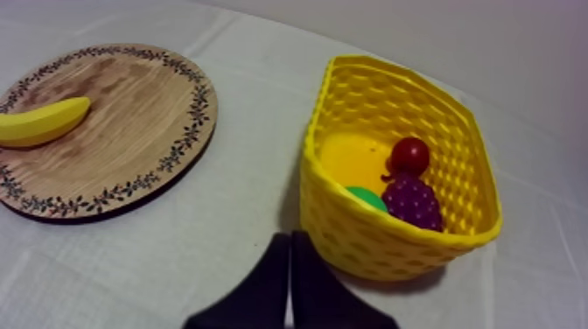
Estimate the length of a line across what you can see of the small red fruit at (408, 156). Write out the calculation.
True size ~ 4.4 cm
Endpoints: (390, 156), (429, 156)
Size in the image = 429 - 390 = 39 px
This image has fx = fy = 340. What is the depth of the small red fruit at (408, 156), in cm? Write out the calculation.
Depth = focal length * true size / size in the image = 340 * 4.4 / 39 = 38.4 cm
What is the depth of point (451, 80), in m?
0.596
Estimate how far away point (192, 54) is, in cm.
46.2
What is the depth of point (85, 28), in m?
0.460
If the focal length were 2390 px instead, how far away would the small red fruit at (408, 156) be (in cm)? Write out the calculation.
Depth = focal length * true size / size in the image = 2390 * 4.4 / 39 = 269.6 cm
